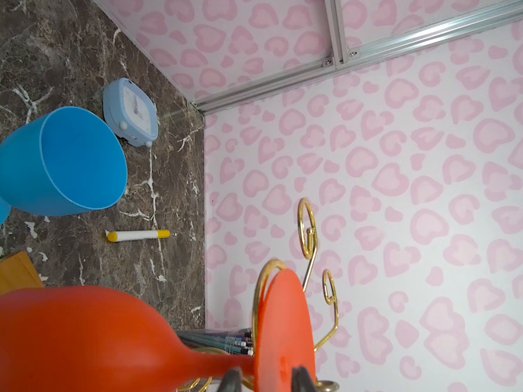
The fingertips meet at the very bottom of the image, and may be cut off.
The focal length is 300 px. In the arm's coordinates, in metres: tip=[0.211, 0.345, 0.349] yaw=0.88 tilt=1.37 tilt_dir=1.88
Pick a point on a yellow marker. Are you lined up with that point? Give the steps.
Yellow marker: pixel (119, 235)
Going straight down, the gripper lands at: (72, 387)
Offset right in the image ≈ 0.219 m
Offset up in the image ≈ 0.201 m
Image right, in the arm's axes = (cos(yaw), sin(yaw)) = (cos(0.88), sin(0.88)) = (0.637, 0.771)
Image up, in the arm's axes = (-sin(yaw), cos(yaw)) = (-0.771, 0.637)
Move = offset right * image right + offset up * image up = 0.219 * (0.637, 0.771) + 0.201 * (-0.771, 0.637) = (-0.015, 0.297) m
Goal = tip + move = (0.211, 0.345) + (-0.015, 0.297) = (0.196, 0.642) m
Distance to move = sqrt((-0.015)^2 + 0.297^2) = 0.297 m
Lined up (within 0.02 m)? 0.297 >= 0.02, so no
